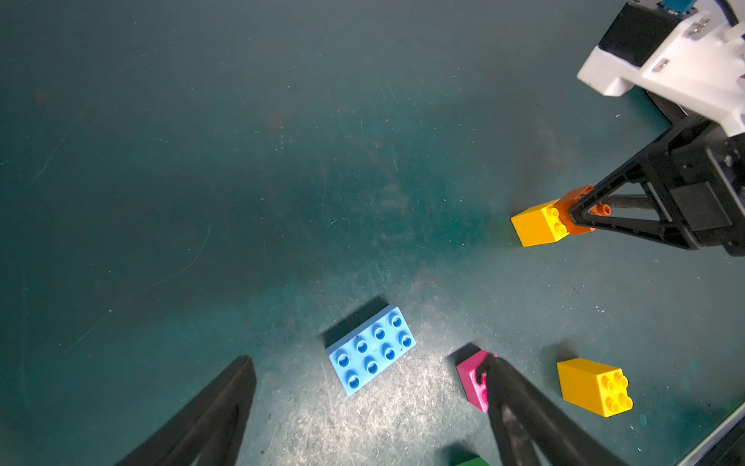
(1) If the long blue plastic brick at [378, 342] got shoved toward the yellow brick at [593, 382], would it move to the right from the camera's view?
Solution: Yes.
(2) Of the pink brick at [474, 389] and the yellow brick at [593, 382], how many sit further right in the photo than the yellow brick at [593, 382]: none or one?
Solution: None.
